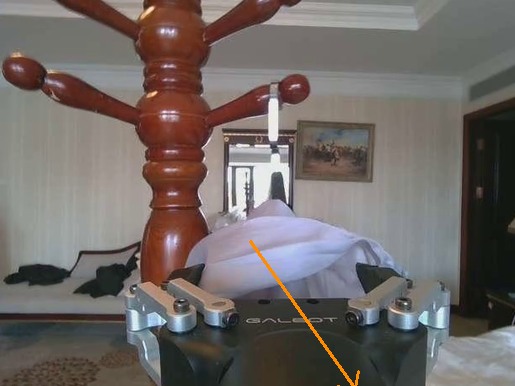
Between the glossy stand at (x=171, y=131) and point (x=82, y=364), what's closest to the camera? The glossy stand at (x=171, y=131)
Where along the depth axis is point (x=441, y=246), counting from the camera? 3.53 m
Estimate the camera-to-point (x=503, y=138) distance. 3.31 m
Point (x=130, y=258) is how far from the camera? 3.20 m
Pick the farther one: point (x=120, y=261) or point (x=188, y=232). Point (x=120, y=261)
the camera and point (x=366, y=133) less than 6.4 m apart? Yes
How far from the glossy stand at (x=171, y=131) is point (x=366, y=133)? 3.42 m
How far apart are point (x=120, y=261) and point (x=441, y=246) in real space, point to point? 3.33 m
